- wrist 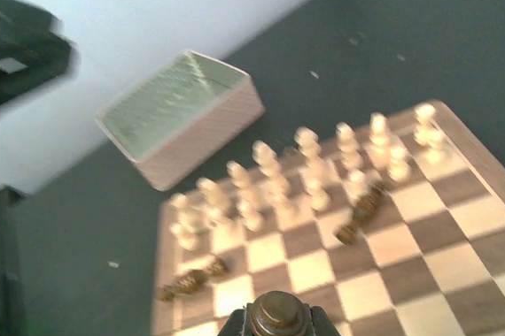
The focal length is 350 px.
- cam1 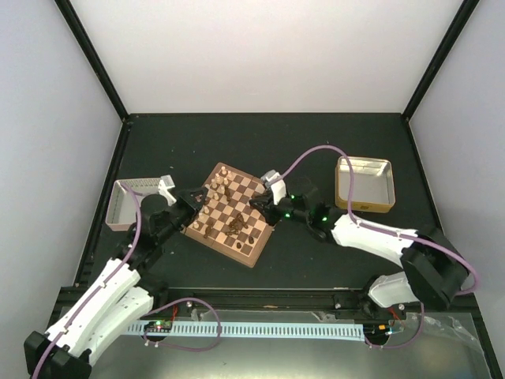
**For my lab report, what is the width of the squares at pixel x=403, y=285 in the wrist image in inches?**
1.1 inches

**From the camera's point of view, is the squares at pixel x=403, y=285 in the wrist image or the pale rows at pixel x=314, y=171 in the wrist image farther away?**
the pale rows

